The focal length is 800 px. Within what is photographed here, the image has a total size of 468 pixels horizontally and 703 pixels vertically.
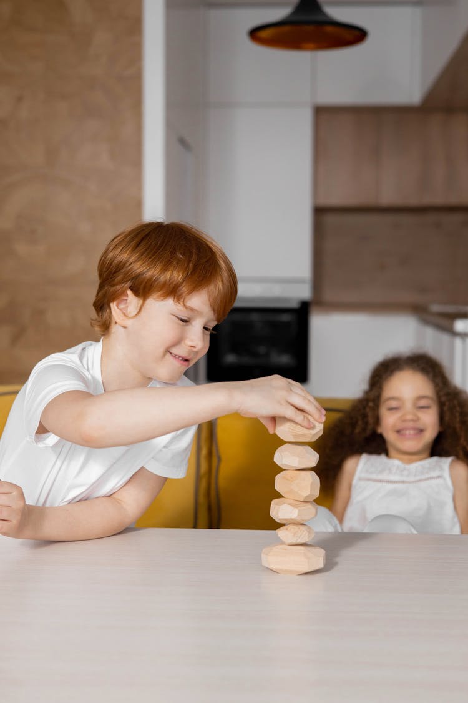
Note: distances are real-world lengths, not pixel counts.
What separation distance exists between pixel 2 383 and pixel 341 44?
181 centimetres

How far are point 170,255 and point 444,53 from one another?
9.63 ft

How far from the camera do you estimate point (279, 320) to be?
4.25m

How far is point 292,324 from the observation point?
4250mm

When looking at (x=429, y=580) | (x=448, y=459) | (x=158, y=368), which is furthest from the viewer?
(x=448, y=459)

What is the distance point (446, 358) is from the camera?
3232mm

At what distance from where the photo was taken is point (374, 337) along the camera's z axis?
14.1ft

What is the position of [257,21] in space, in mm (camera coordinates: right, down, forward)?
(124, -1746, 4254)

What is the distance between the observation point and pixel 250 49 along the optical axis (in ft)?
14.1

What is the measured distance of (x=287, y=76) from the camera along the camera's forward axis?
4.32m

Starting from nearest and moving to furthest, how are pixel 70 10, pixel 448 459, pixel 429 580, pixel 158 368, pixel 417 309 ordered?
pixel 429 580 → pixel 158 368 → pixel 448 459 → pixel 70 10 → pixel 417 309

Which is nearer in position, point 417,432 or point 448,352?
point 417,432

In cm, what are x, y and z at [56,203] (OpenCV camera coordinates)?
(-70, -59, 318)

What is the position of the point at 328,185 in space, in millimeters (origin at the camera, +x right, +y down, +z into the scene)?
(528, -928, 4488)

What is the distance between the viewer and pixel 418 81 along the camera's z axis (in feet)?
14.0

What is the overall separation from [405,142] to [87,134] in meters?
2.05

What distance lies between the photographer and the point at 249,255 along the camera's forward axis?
4.41 meters

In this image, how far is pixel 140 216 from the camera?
3156mm

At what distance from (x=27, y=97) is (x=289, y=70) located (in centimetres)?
170

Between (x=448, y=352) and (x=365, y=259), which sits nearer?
(x=448, y=352)

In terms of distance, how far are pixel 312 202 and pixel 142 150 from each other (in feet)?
5.17

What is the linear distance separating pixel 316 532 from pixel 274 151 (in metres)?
3.63
